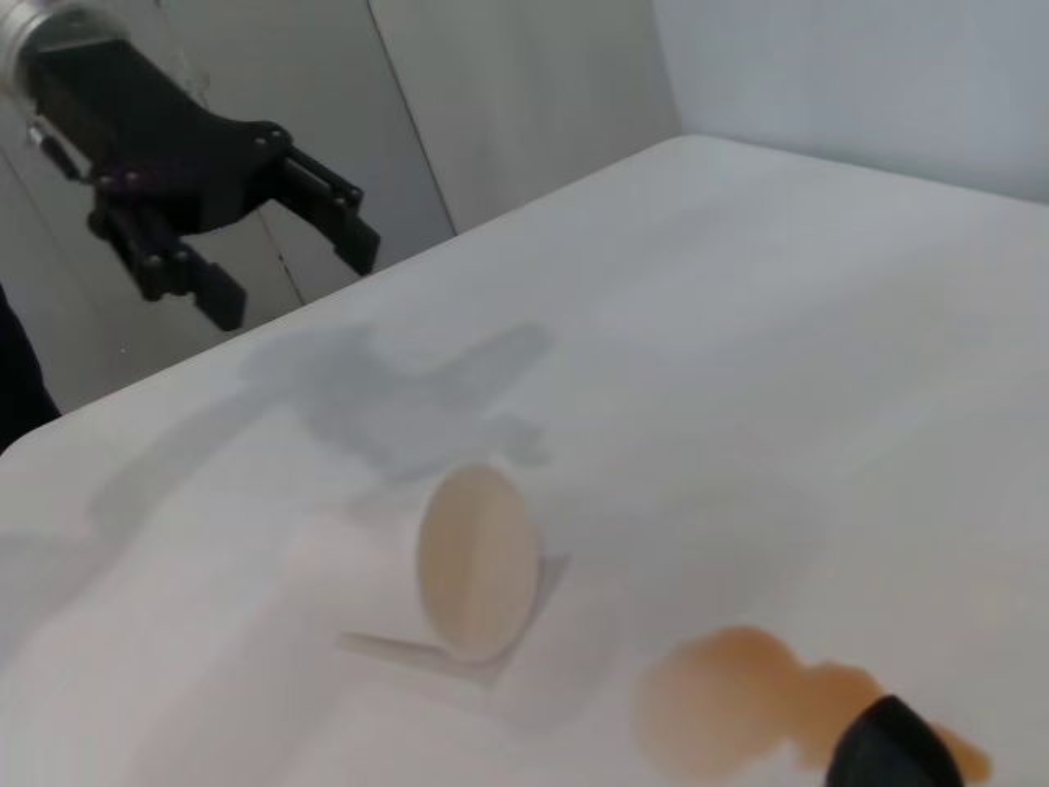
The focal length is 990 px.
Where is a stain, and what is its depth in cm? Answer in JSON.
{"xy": [733, 696], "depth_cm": 33.4}
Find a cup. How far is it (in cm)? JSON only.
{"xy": [423, 597], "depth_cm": 35.6}
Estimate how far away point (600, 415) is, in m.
0.512
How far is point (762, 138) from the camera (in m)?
0.789
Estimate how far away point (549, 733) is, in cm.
34.3
